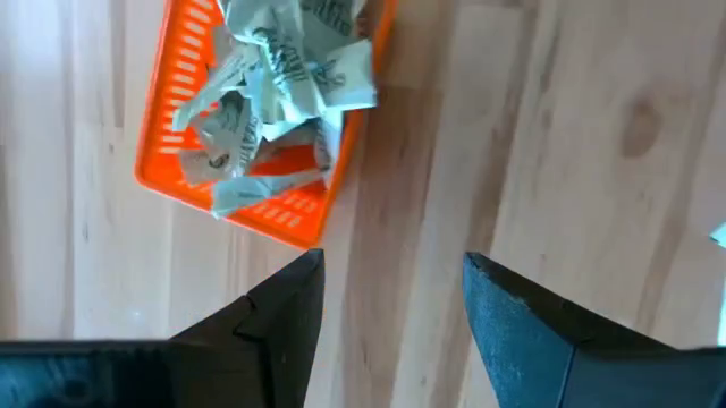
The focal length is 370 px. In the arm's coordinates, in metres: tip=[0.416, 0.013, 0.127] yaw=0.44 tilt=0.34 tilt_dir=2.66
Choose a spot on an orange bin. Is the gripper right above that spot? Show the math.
Orange bin: at (163, 166)
Where the gripper would land: (424, 222)
Gap right in the picture ≈ -0.146 m
Gap up in the picture ≈ 0.035 m
Picture right, in the arm's axes = (cos(yaw), sin(yaw)) = (cos(0.44), sin(0.44)) = (0.905, 0.426)
Picture up, in the arm's axes = (-sin(yaw), cos(yaw)) = (-0.426, 0.905)
Move = gap right · picture right + gap up · picture up = -0.146 · (0.905, 0.426) + 0.035 · (-0.426, 0.905) = (-0.147, -0.031) m
Target = tip + move = (0.416, 0.013) + (-0.147, -0.031) = (0.269, -0.018) m
Length of the move = √((-0.147)² + (-0.031)²) = 0.150 m
Lined up (within 0.02 m)? 0.150 ≥ 0.02, so no
